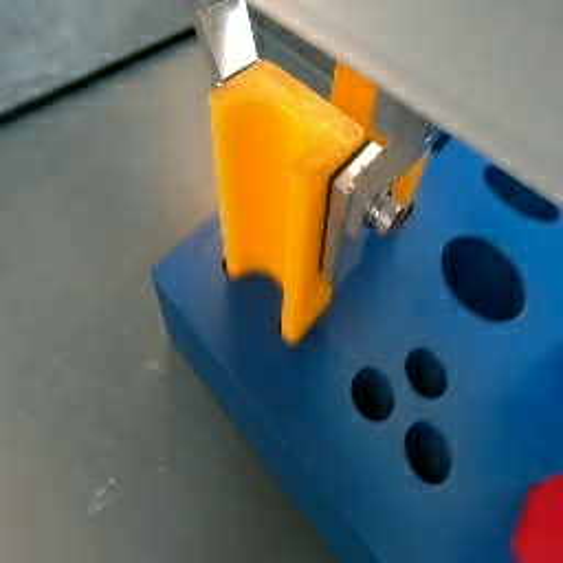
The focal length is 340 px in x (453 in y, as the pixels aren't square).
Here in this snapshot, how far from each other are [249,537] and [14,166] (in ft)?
0.90

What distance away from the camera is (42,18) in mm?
301

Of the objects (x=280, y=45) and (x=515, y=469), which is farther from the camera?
(x=280, y=45)

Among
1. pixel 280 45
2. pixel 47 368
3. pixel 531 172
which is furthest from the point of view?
pixel 280 45

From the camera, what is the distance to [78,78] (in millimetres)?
314

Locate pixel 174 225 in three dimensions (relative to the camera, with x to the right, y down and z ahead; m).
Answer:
(-0.073, -0.030, 0.248)

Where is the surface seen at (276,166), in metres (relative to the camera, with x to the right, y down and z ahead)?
(0.000, -0.034, 0.135)

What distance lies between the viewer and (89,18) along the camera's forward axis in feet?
1.05

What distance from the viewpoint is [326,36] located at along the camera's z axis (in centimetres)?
7.9

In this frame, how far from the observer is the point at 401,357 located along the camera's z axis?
0.15 m

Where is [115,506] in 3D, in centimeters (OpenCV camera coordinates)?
(-7.7, 8.2, 16.4)

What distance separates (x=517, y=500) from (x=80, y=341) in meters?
0.22

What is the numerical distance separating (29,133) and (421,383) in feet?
1.09

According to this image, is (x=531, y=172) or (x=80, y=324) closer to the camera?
(x=531, y=172)

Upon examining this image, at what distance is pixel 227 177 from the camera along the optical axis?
13.9cm

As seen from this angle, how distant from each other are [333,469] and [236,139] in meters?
0.10

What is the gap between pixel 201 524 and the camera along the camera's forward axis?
163 millimetres

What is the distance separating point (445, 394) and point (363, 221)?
72 millimetres

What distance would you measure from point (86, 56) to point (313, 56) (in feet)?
0.72

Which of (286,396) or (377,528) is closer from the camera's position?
(377,528)

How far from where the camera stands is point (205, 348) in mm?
154

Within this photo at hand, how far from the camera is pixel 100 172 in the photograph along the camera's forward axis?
0.27m

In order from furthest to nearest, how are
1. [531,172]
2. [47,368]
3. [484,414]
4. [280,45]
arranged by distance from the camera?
[280,45] > [47,368] > [484,414] > [531,172]
